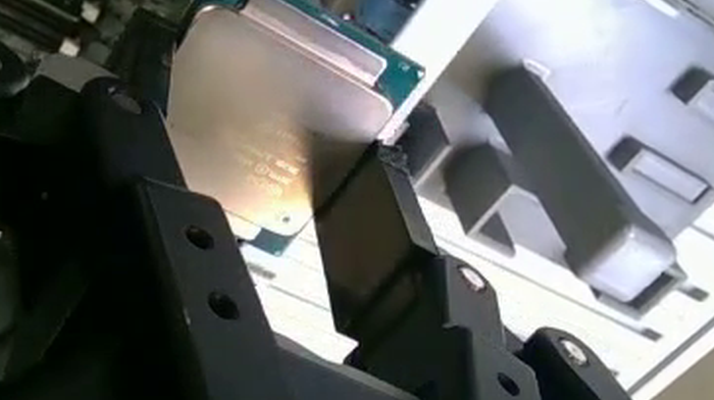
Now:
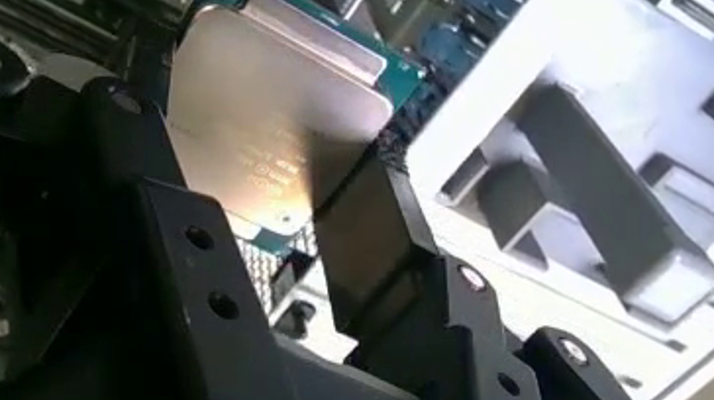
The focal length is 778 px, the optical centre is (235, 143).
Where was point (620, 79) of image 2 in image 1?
[586, 60]
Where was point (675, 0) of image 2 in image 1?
out of view
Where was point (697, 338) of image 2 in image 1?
[671, 326]
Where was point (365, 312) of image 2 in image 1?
on the gripper
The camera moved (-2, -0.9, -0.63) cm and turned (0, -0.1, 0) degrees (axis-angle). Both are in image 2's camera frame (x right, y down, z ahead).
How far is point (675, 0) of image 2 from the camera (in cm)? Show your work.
Same point in image 1: out of view, so can't triangulate
Estimated depth ≈ 35.5 cm
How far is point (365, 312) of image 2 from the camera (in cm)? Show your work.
Same point in image 1: it moves with the camera, so can't triangulate
Estimated depth ≈ 13.0 cm
